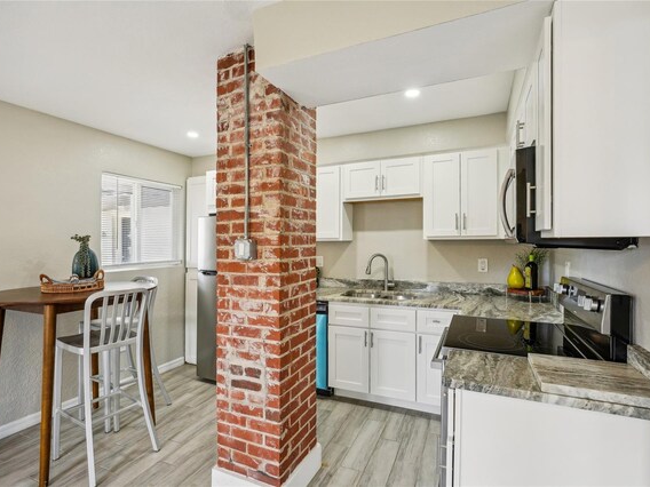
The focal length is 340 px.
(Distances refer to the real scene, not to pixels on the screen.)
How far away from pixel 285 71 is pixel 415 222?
2101 mm

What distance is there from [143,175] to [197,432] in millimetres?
2594

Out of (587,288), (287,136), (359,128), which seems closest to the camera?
(587,288)

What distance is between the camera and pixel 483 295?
300cm

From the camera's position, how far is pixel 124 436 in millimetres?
2489

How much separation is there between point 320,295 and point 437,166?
1546 mm

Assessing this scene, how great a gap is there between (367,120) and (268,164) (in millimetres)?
1640

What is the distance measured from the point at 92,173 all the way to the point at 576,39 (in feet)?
11.8

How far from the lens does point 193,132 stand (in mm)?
3300

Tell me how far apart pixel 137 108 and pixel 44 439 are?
232 cm

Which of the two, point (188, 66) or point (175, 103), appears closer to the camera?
point (188, 66)

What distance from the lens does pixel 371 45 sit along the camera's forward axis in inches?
52.8

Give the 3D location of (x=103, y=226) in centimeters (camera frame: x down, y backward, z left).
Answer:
(-16, -332, 214)

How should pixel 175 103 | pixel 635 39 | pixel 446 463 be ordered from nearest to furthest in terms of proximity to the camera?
pixel 635 39 < pixel 446 463 < pixel 175 103

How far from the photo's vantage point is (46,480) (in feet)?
6.43

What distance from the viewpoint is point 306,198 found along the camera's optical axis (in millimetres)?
2008

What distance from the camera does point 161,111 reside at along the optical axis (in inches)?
110

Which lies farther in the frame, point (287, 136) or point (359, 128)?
point (359, 128)

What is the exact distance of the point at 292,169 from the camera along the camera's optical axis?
1.86 metres

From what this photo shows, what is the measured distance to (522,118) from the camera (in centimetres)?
177

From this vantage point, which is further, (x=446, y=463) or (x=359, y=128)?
(x=359, y=128)

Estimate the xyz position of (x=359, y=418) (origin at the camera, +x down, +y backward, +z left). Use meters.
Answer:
(1.38, -2.66, -0.28)

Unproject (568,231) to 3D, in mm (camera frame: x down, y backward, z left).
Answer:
(-38, -1051, -765)
